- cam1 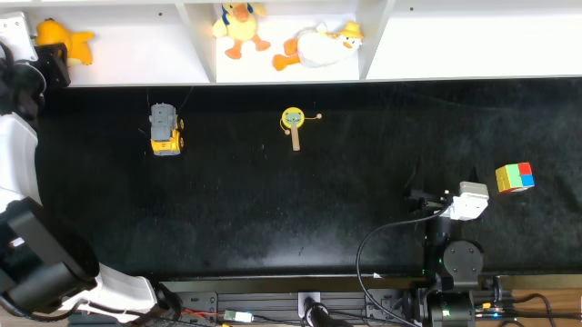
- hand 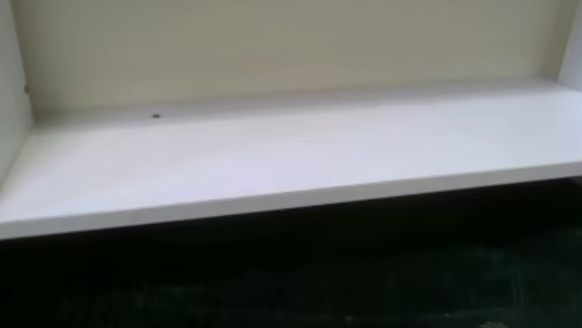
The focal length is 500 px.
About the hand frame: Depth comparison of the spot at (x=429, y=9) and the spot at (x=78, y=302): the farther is the spot at (x=429, y=9).
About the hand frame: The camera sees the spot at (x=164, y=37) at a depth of 44.1 cm.
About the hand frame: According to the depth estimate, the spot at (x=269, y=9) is 45.9 cm from the camera.
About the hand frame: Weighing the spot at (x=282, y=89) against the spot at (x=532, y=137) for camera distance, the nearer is the spot at (x=532, y=137).
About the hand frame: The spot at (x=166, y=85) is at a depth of 46.1 cm.
